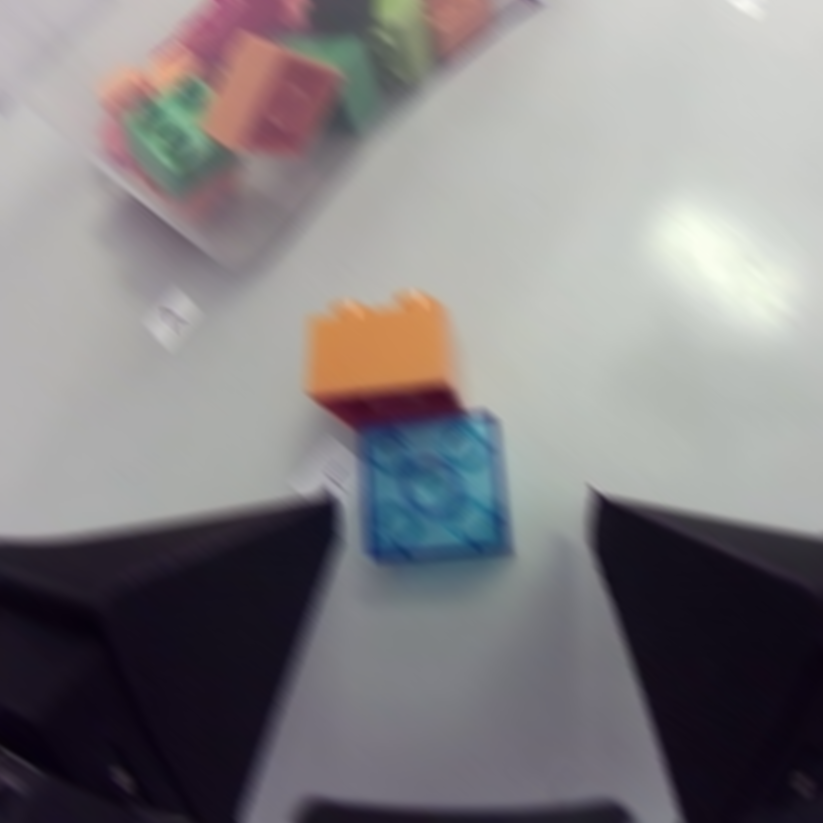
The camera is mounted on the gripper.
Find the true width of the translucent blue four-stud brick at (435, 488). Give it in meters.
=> 0.030 metres
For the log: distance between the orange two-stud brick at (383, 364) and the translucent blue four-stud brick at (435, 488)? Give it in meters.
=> 0.029 metres
